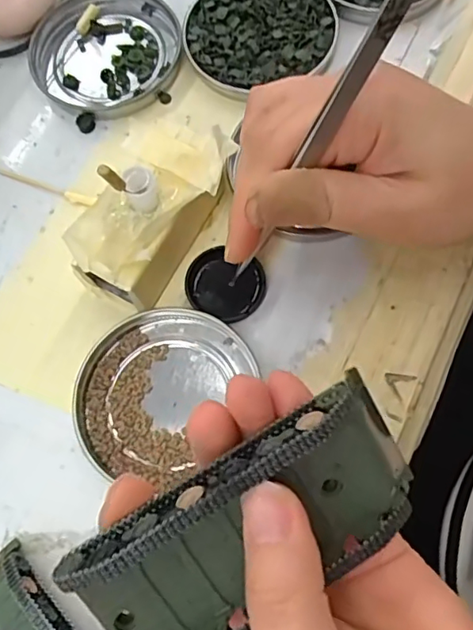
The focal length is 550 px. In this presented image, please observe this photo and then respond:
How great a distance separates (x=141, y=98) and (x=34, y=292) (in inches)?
4.48

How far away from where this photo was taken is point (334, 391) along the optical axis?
0.506ft

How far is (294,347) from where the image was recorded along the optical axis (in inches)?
9.73

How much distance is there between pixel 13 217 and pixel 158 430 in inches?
5.18

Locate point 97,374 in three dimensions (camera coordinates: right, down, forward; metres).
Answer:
(-0.062, 0.027, 0.248)

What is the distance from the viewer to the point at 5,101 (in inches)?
11.97

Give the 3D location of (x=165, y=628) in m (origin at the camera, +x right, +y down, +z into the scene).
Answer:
(-0.019, 0.086, 0.149)

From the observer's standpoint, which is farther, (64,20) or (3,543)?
(64,20)

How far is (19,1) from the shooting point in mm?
301

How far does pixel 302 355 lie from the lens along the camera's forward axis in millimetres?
246

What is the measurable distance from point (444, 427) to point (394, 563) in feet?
0.909

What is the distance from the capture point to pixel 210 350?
0.249 meters

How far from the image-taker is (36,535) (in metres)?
0.231

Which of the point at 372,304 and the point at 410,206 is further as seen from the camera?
the point at 372,304

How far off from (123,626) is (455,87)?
280 mm

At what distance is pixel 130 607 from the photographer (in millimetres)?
146

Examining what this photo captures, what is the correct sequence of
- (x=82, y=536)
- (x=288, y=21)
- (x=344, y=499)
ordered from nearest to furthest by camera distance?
1. (x=344, y=499)
2. (x=82, y=536)
3. (x=288, y=21)

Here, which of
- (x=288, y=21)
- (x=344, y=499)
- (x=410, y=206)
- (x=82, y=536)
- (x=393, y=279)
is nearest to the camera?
(x=344, y=499)

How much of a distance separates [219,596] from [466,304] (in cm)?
16.8

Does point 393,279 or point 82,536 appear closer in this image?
point 82,536

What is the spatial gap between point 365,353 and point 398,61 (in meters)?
0.160

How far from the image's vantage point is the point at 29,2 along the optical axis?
0.996 feet

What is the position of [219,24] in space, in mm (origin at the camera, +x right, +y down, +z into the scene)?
(-9, -154, 300)
